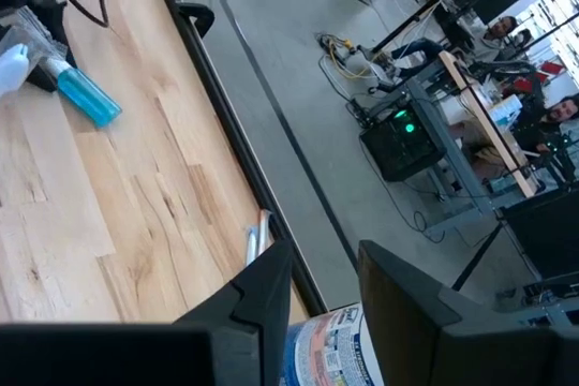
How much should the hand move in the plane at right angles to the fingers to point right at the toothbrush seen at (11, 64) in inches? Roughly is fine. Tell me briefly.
Roughly 7 in left and 2 in up.
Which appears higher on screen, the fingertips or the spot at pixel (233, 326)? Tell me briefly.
In the picture, the fingertips appear higher than the spot at pixel (233, 326).
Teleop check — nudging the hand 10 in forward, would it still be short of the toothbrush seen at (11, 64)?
No
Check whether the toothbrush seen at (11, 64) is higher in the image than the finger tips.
Yes.
